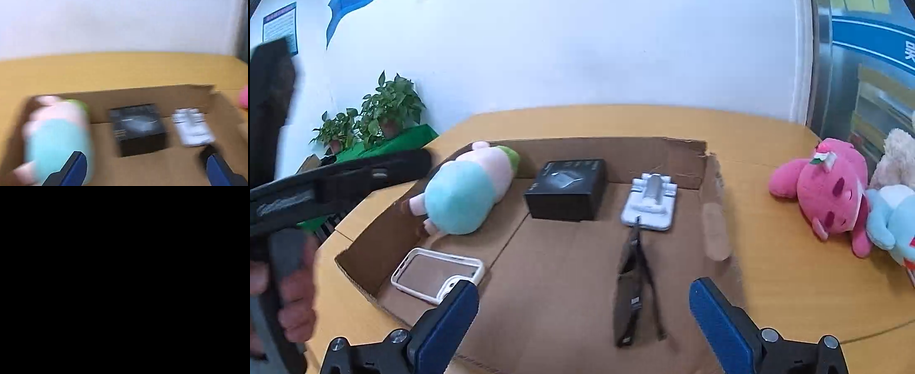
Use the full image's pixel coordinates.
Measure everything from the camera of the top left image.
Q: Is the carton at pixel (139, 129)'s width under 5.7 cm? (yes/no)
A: no
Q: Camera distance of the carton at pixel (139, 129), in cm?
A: The depth is 35.3 cm.
